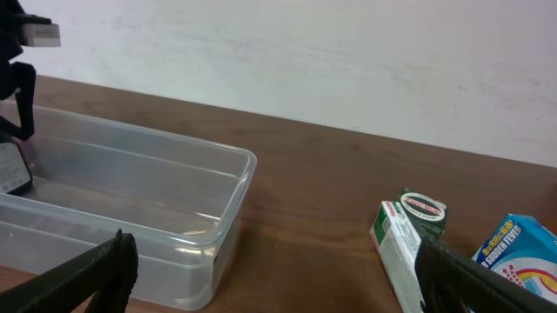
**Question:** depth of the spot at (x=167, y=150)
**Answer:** Around 31 cm

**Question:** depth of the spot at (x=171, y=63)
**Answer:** Around 60 cm

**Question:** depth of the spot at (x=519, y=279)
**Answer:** Around 24 cm

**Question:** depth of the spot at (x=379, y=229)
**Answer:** Around 32 cm

